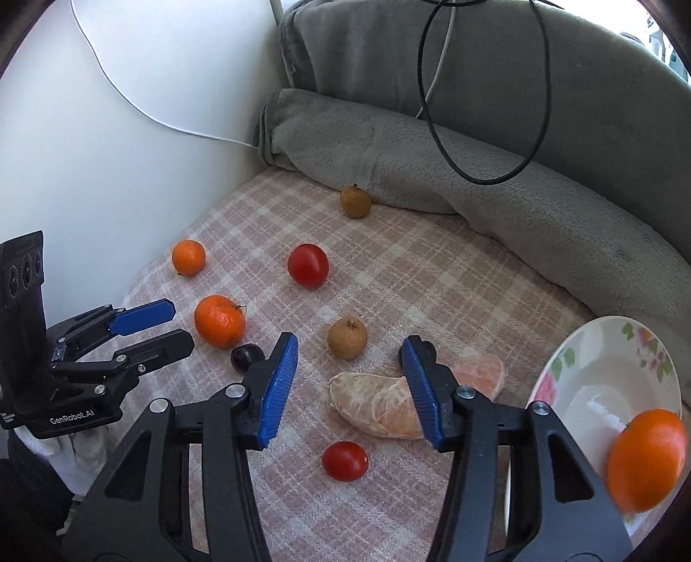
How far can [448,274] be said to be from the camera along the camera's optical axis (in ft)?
0.628

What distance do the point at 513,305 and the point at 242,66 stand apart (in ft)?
1.252

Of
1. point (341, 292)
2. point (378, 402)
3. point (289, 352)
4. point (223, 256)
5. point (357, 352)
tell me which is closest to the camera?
point (289, 352)

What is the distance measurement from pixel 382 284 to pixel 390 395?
0.087m

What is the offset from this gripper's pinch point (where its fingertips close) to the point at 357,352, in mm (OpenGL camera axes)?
(5, -12, -31)

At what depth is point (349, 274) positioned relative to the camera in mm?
208

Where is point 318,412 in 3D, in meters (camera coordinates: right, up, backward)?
(-0.018, -0.087, -0.150)

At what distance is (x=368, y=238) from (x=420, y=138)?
99 millimetres

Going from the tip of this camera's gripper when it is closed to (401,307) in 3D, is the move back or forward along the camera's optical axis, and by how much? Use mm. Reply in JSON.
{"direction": "forward", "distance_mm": 54}

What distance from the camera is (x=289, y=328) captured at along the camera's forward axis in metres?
0.189

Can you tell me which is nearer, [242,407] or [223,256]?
[242,407]

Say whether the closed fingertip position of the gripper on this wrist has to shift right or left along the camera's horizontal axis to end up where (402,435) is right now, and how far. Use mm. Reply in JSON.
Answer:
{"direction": "right", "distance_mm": 27}

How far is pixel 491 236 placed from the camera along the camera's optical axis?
20.4 centimetres

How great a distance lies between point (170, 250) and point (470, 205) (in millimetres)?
323

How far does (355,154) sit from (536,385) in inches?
9.51

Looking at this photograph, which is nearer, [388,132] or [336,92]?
[388,132]

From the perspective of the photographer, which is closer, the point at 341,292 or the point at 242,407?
the point at 242,407

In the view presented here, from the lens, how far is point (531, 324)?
15.5 cm

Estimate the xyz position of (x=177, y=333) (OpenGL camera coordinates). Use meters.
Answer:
(-0.101, -0.036, -0.133)

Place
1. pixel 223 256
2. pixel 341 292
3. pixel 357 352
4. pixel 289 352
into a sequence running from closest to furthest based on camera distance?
pixel 289 352
pixel 357 352
pixel 341 292
pixel 223 256

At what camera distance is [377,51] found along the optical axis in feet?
0.613

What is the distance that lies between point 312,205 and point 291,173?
3.14 inches

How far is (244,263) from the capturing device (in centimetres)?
23.5

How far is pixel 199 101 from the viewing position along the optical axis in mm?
229

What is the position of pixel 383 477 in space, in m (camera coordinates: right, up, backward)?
(0.021, -0.118, -0.120)

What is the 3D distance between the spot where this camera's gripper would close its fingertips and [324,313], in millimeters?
66

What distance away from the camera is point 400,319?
0.584 feet
